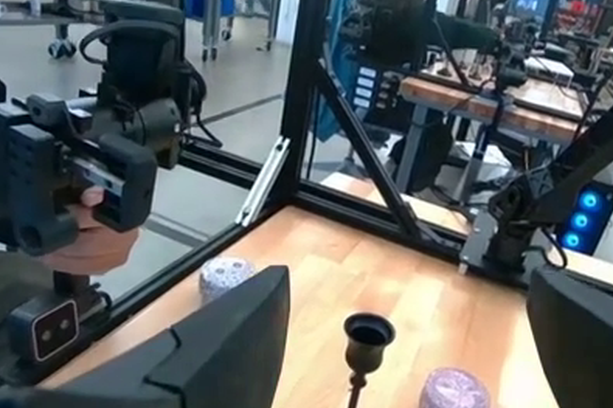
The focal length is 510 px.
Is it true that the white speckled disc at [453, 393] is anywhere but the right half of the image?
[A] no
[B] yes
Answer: [A] no
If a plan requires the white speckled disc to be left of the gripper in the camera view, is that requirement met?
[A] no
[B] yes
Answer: [A] no
